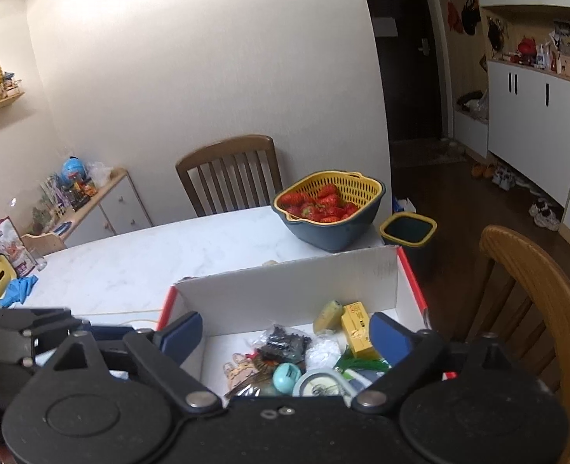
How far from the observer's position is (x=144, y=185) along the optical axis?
137.7cm

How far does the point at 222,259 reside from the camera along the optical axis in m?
0.551

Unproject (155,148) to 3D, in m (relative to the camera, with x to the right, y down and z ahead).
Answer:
(-0.632, -0.413, 1.274)

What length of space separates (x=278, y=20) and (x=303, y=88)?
33.0cm

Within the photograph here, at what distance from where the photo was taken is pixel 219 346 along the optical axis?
37.6 cm

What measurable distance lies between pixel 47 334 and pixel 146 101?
4.242 ft

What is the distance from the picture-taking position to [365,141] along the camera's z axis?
1.266m

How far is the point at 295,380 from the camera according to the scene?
0.884 feet

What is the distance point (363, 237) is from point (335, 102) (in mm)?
886

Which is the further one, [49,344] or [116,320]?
[116,320]

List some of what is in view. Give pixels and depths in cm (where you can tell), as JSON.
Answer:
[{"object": "blue cloth", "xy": [20, 290]}, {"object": "box", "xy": [293, 287], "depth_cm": 34.4}, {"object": "small bin", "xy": [408, 228], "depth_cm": 130.2}, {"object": "yellow carton", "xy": [357, 325], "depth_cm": 32.0}, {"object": "table", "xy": [196, 248], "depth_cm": 60.0}]

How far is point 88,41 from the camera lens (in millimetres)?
925

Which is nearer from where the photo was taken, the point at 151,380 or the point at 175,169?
the point at 151,380

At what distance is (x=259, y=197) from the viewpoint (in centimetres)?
135.6

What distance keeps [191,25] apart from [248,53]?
11.41 inches

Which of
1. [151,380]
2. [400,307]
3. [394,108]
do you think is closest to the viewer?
[151,380]

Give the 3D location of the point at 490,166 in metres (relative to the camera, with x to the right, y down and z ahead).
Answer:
(1.743, -0.582, 1.963)

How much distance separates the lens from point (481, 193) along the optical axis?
1822 mm
